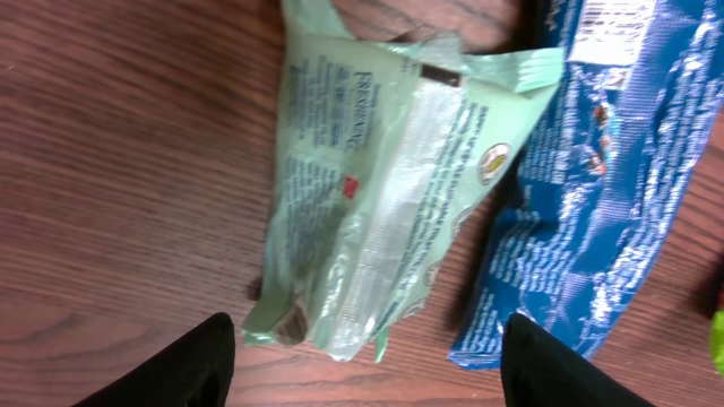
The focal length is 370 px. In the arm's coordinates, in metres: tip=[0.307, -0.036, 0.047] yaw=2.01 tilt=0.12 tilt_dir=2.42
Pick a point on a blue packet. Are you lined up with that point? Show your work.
Blue packet: pixel (617, 143)
Going straight down, the gripper lands at: (354, 294)
Offset right in the picture ≈ 0.078 m
Offset up in the picture ≈ 0.044 m
Picture right, in the arm's axes = (cos(yaw), sin(yaw)) = (cos(2.01), sin(2.01)) = (-0.425, 0.905)
Picture up, in the arm's axes = (-sin(yaw), cos(yaw)) = (-0.905, -0.425)
Move = offset right × picture right + offset up × picture up = 0.078 × (-0.425, 0.905) + 0.044 × (-0.905, -0.425) = (-0.073, 0.052) m
Target = tip + move = (0.307, -0.036) + (-0.073, 0.052) = (0.234, 0.016) m
Length of the move = √((-0.073)² + 0.052²) = 0.090 m
Lined up (within 0.02 m)? 0.090 ≥ 0.02, so no
